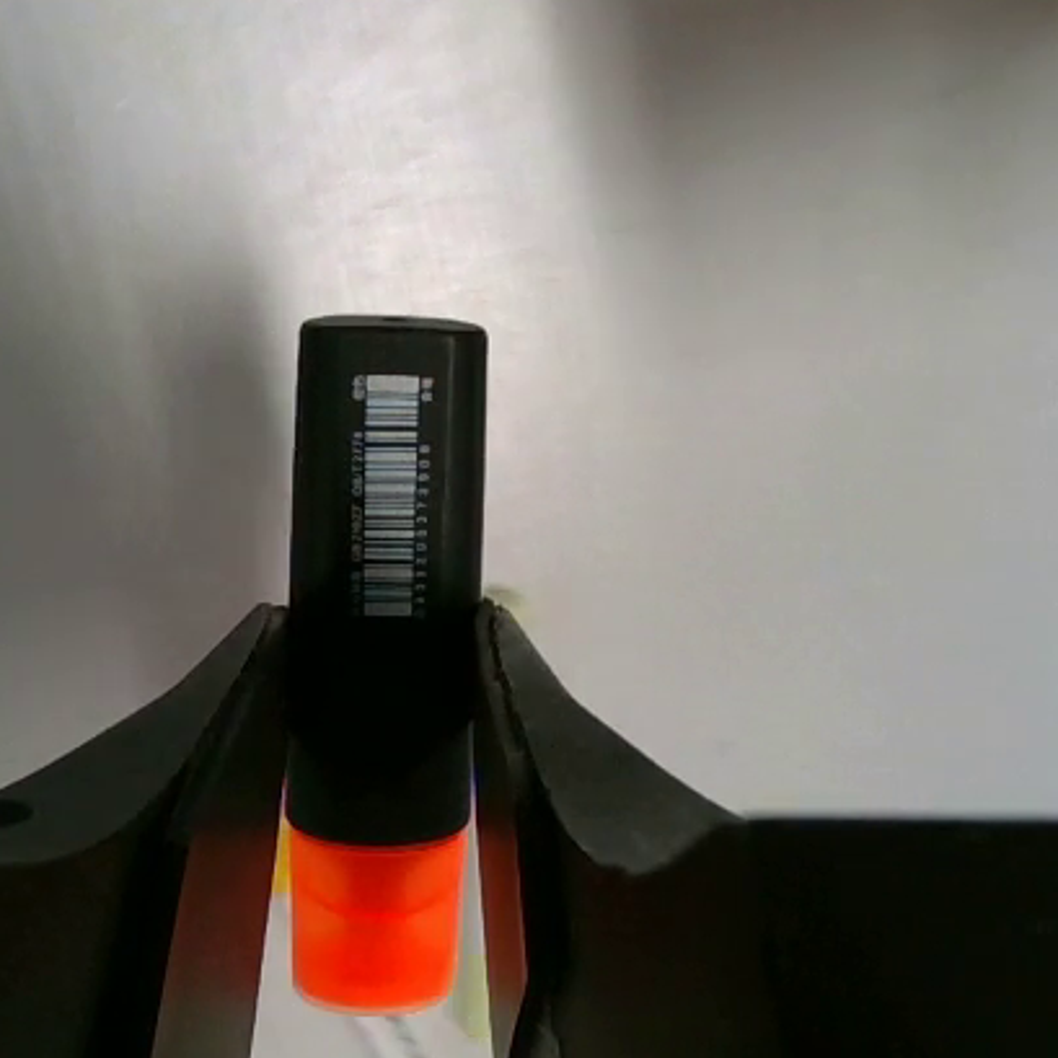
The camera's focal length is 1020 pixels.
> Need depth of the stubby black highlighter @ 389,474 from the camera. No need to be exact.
129mm
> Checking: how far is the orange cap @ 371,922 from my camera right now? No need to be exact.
137mm
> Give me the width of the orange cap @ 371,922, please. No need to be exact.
24mm
